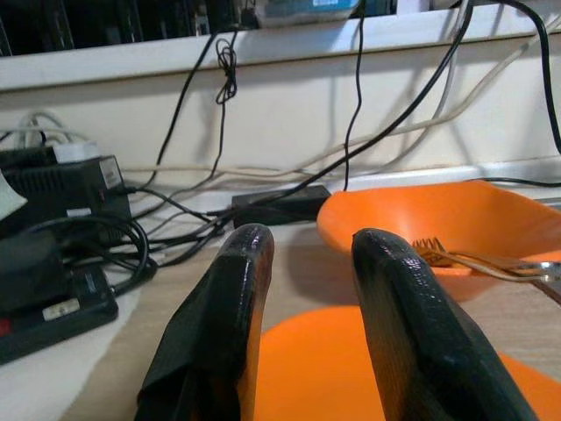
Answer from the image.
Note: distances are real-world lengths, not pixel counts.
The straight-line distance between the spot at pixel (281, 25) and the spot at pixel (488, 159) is thirty-four centimetres.
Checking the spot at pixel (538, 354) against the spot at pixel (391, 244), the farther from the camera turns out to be the spot at pixel (538, 354).
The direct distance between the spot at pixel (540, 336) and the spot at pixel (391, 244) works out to twenty-one centimetres.
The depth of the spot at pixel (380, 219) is thirty-six centimetres.
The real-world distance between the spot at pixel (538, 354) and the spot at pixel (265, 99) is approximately thirty-nine centimetres.
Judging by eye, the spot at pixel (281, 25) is forty-one centimetres from the camera.
